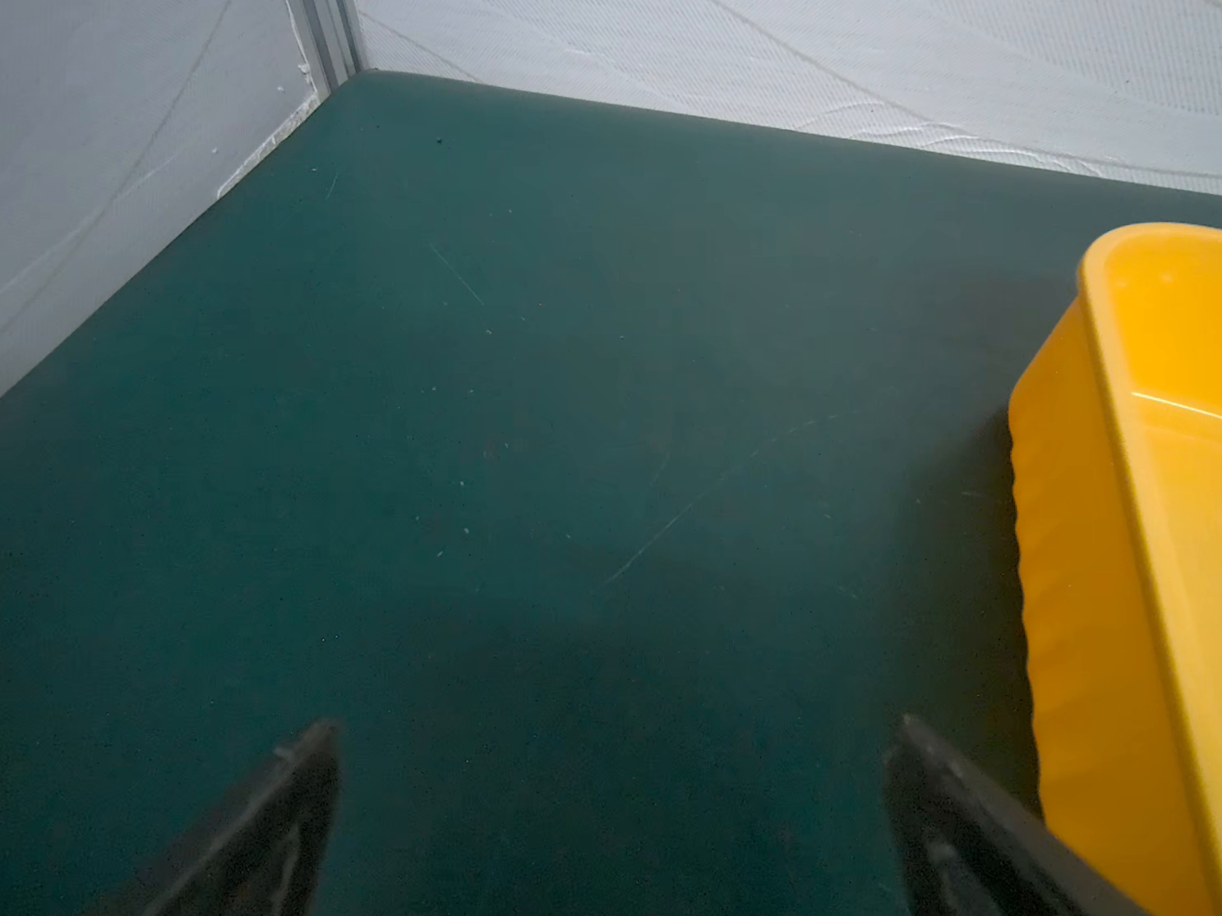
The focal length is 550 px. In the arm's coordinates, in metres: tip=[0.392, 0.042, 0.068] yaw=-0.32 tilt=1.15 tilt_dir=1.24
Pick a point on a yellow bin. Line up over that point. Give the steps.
Yellow bin: pixel (1207, 409)
Going straight down, the gripper lands at: (596, 815)
Error right in the image ~ 0.241 m
Error up in the image ~ 0.125 m
Image right, in the arm's axes = (cos(yaw), sin(yaw)) = (cos(-0.32), sin(-0.32)) = (0.949, -0.315)
Image up, in the arm's axes = (-sin(yaw), cos(yaw)) = (0.315, 0.949)
Move = error right * image right + error up * image up = 0.241 * (0.949, -0.315) + 0.125 * (0.315, 0.949) = (0.268, 0.043) m
Goal = tip + move = (0.392, 0.042) + (0.268, 0.043) = (0.660, 0.085) m
Length of the move = sqrt(0.268**2 + 0.043**2) = 0.271 m
Lined up before the move (within 0.02 m)? 0.271 >= 0.02, so no
